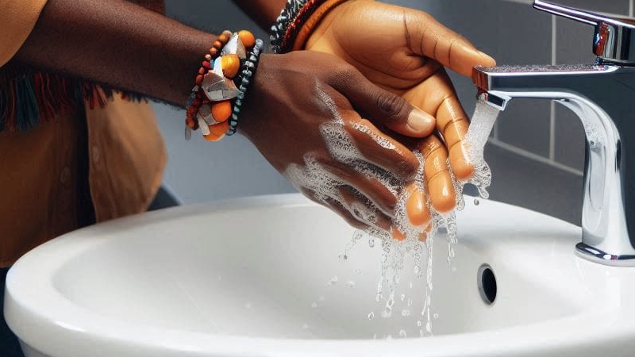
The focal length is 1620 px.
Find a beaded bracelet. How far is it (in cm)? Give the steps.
Position in the image: (217, 85)
Edge pixels: (187, 139), (242, 29)
Size in pixels = √((242 - 187)² + (139 - 29)²) = 123 px
Actual size ≈ 8.6 cm
Distance = focal length × actual size / size in pixels = 1620 × 8.6 / 123 = 113.3 cm
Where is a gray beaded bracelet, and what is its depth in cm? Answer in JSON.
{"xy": [308, 0], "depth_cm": 127.3}
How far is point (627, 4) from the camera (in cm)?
137.8
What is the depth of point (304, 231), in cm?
129.2
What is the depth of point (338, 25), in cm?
126.5
